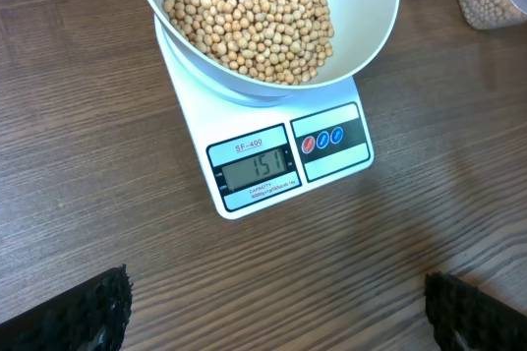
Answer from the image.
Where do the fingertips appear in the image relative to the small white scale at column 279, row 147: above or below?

below

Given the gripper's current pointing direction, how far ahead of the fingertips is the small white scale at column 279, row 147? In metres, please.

~0.18 m

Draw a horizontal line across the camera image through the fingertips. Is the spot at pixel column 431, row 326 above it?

nope

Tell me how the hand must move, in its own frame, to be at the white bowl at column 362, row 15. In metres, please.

right by 0.06 m, up by 0.07 m, forward by 0.19 m

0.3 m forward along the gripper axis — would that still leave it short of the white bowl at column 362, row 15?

nope

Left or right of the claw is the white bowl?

right

